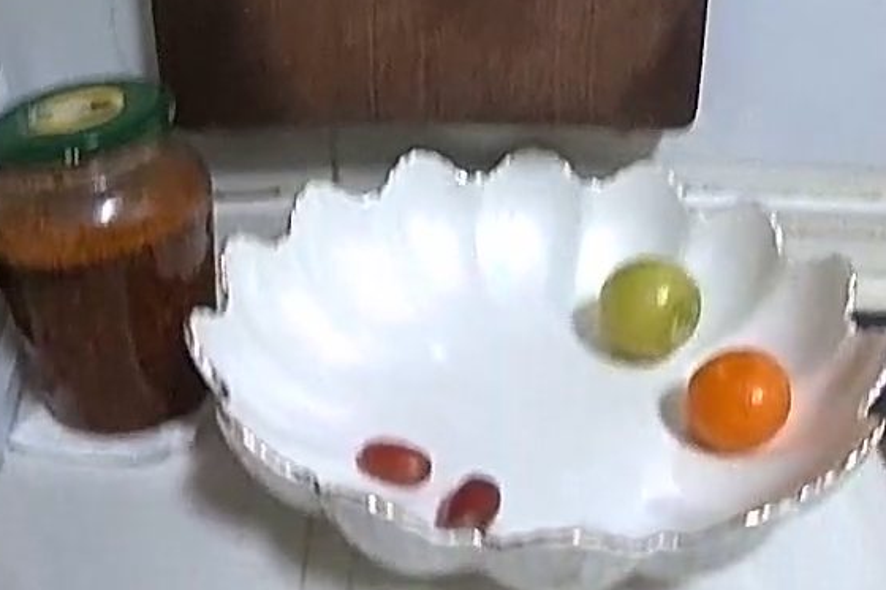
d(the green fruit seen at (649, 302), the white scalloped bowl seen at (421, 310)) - 11cm
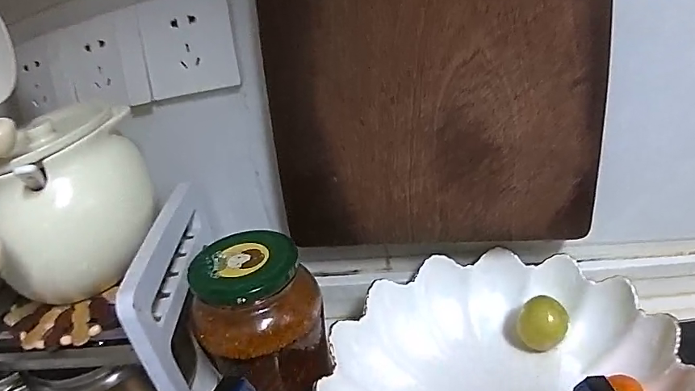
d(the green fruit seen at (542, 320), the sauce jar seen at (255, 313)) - 24cm
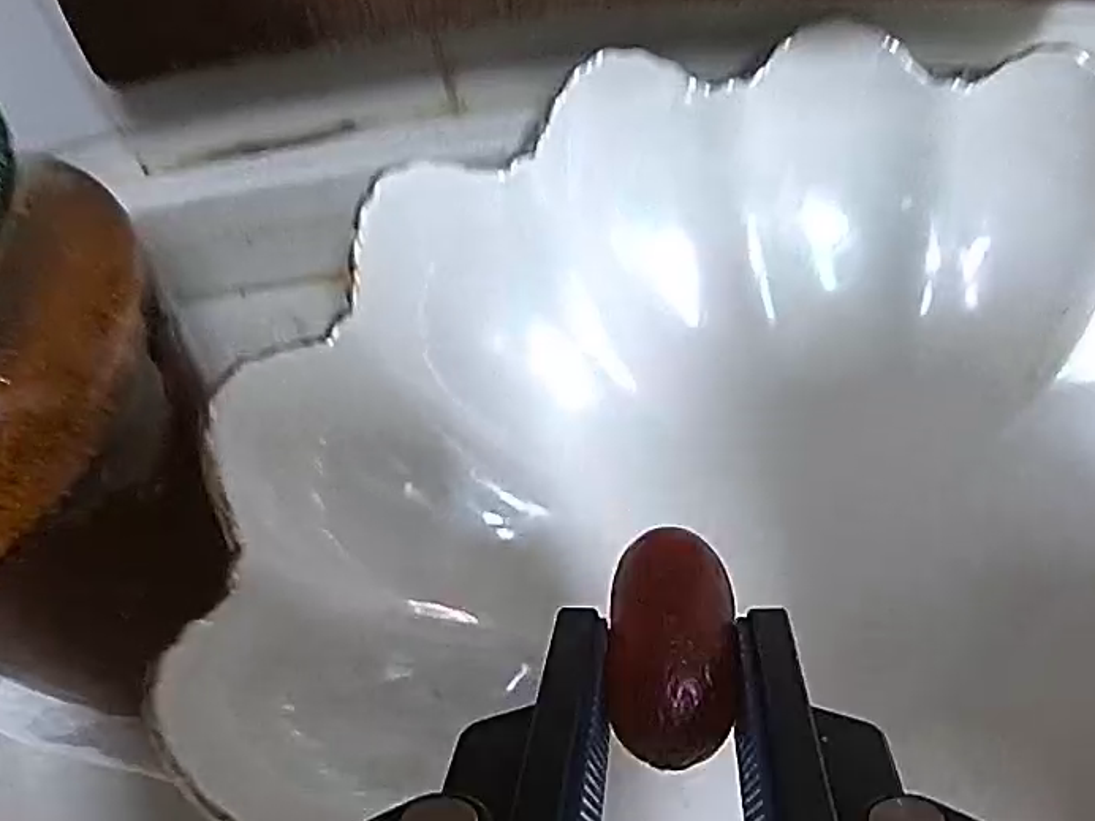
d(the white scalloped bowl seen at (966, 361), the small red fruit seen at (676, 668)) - 17cm
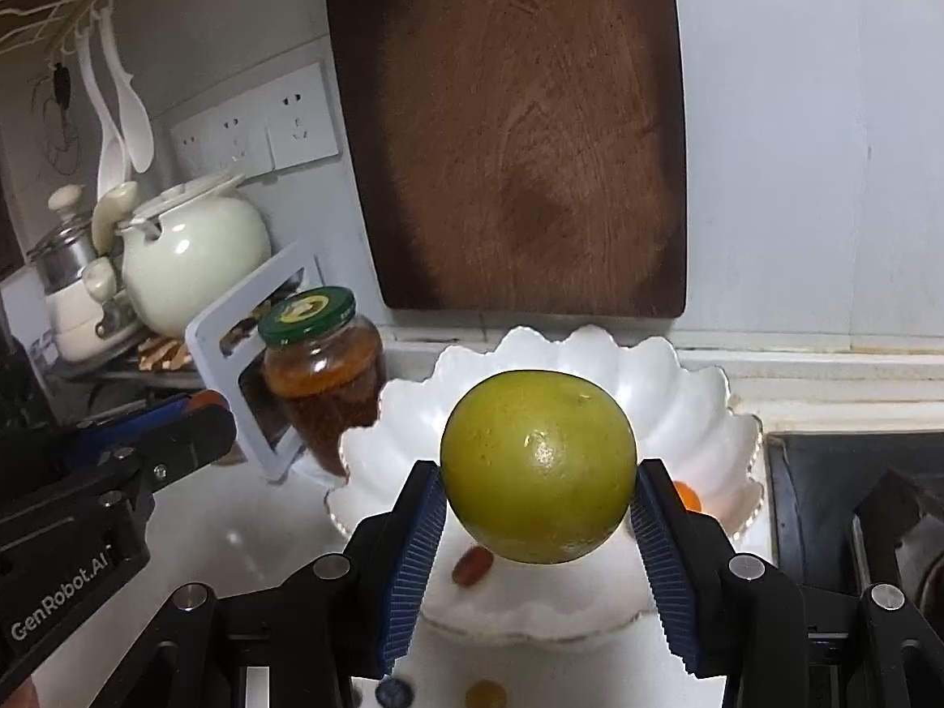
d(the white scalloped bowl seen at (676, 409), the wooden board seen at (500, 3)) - 33cm
